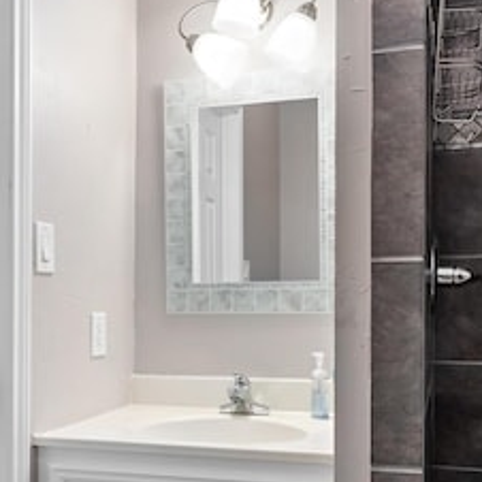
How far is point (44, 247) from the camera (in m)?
1.73
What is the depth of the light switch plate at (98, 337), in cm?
202.7
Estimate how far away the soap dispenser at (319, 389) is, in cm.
195.6
